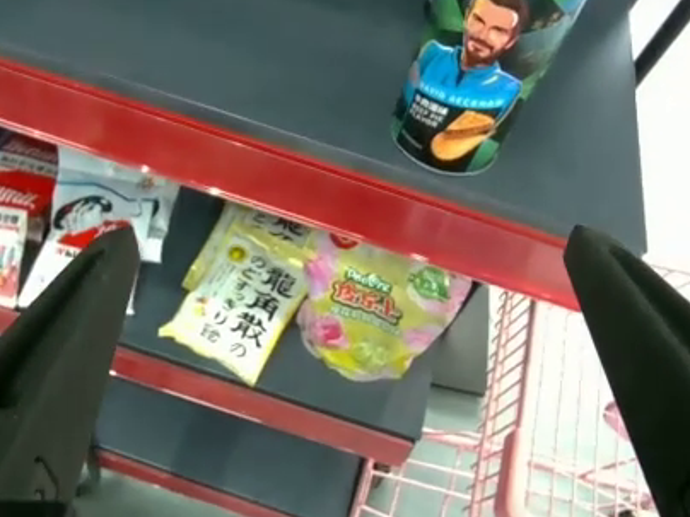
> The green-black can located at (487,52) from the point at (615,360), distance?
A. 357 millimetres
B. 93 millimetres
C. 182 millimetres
C. 182 millimetres
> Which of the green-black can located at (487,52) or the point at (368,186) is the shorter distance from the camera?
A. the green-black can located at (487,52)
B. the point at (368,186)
A. the green-black can located at (487,52)
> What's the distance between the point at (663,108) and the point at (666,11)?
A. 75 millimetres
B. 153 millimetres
B. 153 millimetres
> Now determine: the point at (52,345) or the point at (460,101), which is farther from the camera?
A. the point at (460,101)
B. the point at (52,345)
A. the point at (460,101)
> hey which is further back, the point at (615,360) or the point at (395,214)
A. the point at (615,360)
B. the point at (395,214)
B. the point at (395,214)
